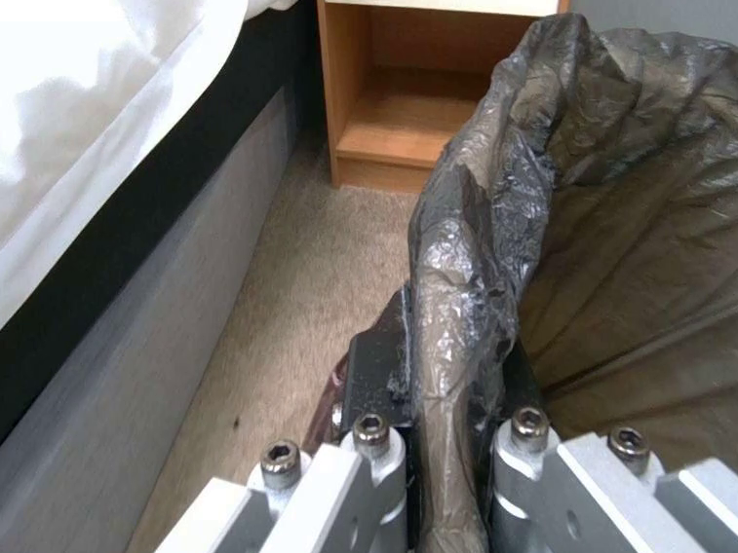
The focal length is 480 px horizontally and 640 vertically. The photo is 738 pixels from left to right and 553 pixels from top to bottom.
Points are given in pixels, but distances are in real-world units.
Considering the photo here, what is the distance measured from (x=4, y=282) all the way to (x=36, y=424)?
0.144 metres

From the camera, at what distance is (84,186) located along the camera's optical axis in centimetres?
41.0

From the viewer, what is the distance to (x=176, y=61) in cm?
46.7

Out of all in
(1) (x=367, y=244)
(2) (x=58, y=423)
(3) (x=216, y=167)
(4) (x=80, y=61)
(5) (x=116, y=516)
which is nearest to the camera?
(4) (x=80, y=61)

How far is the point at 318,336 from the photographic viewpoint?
75.5 cm

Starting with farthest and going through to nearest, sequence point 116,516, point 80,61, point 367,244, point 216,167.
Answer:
point 367,244 → point 216,167 → point 116,516 → point 80,61

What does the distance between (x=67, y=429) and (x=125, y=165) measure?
19.9cm

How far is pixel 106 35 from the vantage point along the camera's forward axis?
15.58 inches

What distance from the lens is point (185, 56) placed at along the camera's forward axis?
0.473 m

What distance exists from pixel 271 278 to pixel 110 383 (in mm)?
349

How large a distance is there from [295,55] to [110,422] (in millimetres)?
563

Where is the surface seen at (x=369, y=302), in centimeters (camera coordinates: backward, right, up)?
(-79.3, 0.1, -3.2)

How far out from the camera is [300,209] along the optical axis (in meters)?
0.944

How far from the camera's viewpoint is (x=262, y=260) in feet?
2.824

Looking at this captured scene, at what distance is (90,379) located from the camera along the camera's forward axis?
0.494 m

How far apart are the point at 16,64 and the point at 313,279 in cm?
53.0

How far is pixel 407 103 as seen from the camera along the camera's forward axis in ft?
3.410

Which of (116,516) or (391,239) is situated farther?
(391,239)

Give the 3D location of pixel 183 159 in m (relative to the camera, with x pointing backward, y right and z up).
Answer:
(-0.607, -0.232, 0.111)

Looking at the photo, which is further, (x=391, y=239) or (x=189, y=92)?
(x=391, y=239)

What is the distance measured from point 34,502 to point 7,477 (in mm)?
28

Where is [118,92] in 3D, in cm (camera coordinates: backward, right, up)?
(-41.4, -21.4, 11.9)

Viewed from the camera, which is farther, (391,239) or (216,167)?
(391,239)
